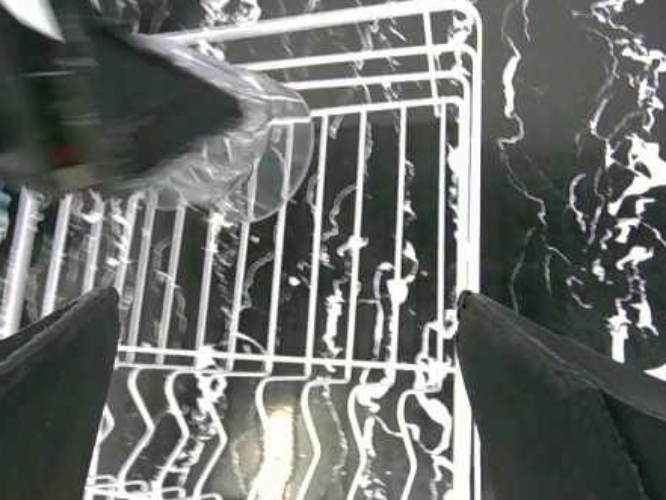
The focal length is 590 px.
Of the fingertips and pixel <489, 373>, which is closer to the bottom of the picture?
pixel <489, 373>
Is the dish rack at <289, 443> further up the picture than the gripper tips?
no
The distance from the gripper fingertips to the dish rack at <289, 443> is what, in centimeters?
roughly 31.1 centimeters
